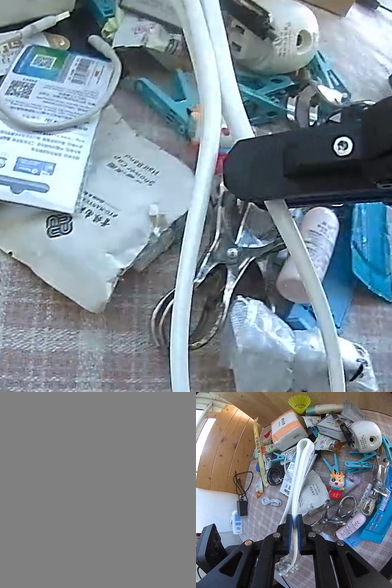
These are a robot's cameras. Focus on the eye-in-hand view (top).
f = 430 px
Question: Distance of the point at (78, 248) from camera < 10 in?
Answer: yes

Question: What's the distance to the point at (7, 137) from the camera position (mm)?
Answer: Somewhere near 179 mm.

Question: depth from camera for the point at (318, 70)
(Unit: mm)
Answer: 287 mm or so.

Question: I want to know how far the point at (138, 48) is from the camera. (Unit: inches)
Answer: Roughly 9.1 in.

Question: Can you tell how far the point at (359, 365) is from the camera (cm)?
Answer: 17.1 cm, roughly.

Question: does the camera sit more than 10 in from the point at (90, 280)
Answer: no

